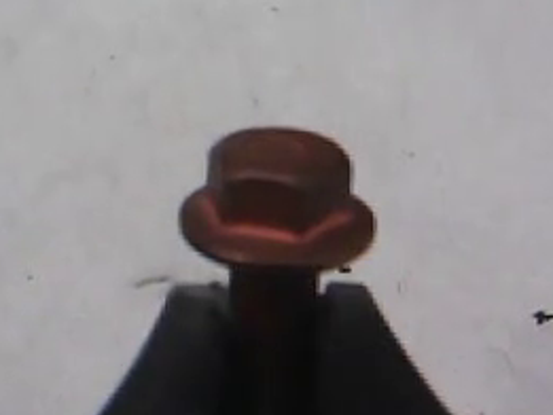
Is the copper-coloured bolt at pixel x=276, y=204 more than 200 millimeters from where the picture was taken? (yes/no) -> No
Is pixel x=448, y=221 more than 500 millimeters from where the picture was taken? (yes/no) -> No
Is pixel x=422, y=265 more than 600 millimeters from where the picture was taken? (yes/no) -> No
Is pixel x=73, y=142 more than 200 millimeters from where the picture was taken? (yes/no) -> Yes
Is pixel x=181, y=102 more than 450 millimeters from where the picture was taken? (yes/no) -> No
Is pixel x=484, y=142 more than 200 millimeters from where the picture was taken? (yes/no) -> Yes
